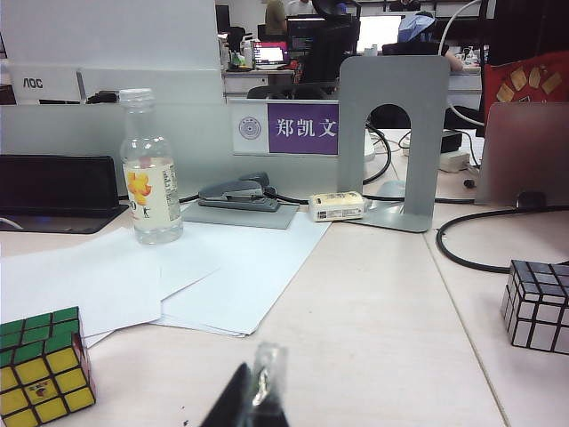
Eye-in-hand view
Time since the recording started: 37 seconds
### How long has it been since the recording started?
37 seconds

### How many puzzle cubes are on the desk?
There are two puzzle cubes on the desk.

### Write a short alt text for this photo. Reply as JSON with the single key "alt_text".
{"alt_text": "An office desk with puzzle cubes, a clear bottle, a stapler, loose white paper and a purple and white name plate."}

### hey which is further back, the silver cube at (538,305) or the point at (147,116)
point at (147,116)

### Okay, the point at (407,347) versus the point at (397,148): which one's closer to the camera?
point at (407,347)

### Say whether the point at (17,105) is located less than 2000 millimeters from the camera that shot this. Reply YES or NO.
YES

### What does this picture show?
It shows a light-coloured office desk holding puzzle cubes, a bottle, a stapler, sheets of paper and a grey metal stand, with more of the office behind it.

